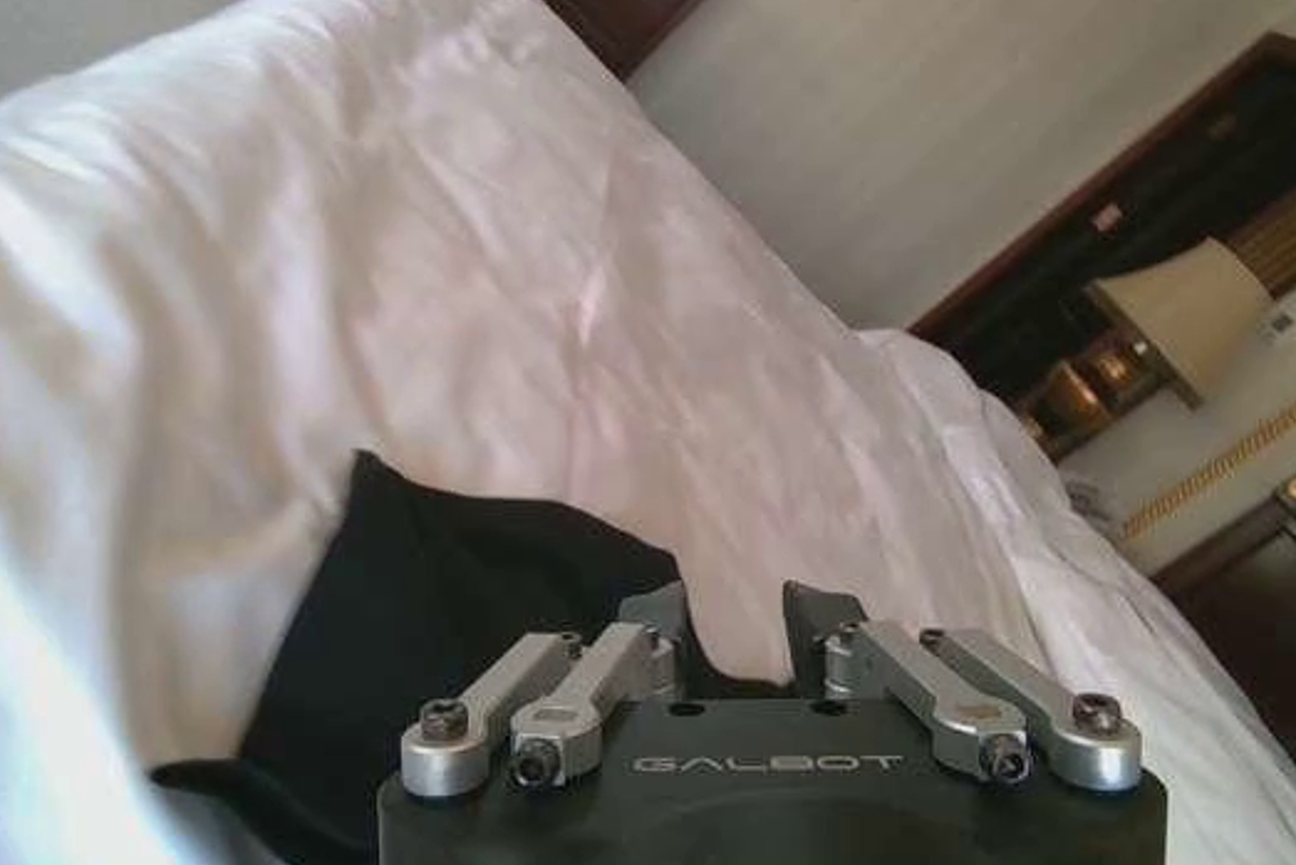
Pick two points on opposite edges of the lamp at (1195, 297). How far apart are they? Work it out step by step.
Actual span ≈ 31.8 cm
Edge pixels: (1146, 343), (1237, 259)
Apparent span = sqrt((1237 - 1146)^2 + (343 - 259)^2) = 124 px
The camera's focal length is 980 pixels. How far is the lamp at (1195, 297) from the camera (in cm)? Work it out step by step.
Depth = focal length * actual span / apparent span = 980 * 31.8 / 124 = 251.3 cm
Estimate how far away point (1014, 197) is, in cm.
368.8
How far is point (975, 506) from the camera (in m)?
1.398
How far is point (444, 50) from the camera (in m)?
0.953
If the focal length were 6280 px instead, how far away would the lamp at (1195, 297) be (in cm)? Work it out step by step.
Depth = focal length * actual span / apparent span = 6280 * 31.8 / 124 = 1610.5 cm
